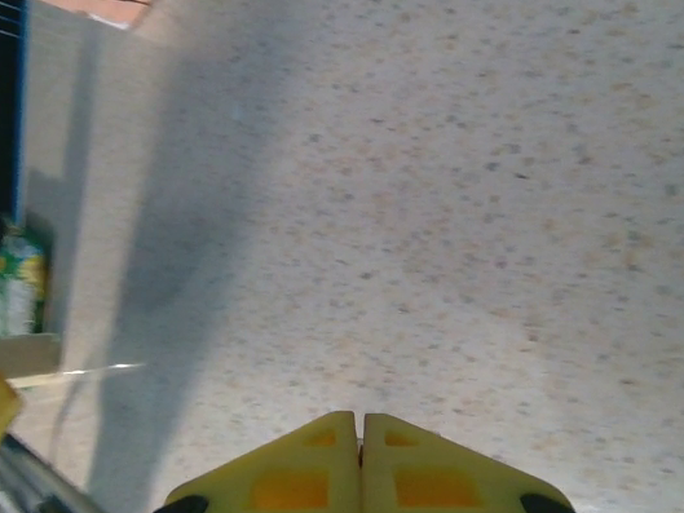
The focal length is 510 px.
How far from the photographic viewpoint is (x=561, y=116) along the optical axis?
162mm

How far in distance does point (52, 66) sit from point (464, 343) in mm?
563

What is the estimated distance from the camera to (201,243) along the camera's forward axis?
315 mm

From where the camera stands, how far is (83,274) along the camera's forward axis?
18.03 inches

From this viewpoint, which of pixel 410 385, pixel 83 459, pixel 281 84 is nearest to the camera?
pixel 410 385

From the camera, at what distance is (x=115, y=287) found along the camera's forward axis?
40.6cm

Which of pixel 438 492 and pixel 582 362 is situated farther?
pixel 582 362

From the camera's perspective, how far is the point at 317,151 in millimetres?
243

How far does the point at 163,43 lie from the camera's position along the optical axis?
36.4 cm

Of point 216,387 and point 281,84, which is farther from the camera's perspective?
point 216,387

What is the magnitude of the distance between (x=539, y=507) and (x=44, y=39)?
0.69 meters

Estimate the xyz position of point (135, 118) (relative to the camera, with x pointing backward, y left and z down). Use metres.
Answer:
(-0.393, 0.160, -0.107)

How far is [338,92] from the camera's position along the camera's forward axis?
23.5 centimetres

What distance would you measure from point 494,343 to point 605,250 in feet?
0.16

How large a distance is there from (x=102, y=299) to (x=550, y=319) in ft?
1.23

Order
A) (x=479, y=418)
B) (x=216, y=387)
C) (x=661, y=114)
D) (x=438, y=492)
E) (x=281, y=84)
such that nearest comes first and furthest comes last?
1. (x=438, y=492)
2. (x=661, y=114)
3. (x=479, y=418)
4. (x=281, y=84)
5. (x=216, y=387)

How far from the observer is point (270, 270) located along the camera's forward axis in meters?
0.27

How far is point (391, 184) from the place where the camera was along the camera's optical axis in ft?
0.69

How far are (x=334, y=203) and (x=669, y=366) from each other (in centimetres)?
14.6

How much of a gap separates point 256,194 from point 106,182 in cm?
21.5

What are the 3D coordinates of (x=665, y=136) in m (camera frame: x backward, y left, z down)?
(-0.141, -0.092, -0.034)

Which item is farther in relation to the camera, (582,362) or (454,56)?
(454,56)

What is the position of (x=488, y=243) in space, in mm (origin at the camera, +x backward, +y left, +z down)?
(-179, -52, -5)
